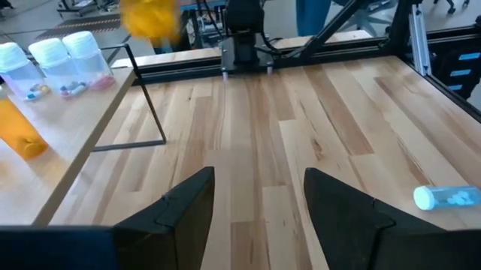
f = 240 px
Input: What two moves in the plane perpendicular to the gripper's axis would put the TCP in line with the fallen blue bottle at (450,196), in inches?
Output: Right by 9.2 inches, then down by 4.2 inches.
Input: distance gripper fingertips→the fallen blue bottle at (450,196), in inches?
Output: 11.6 inches.
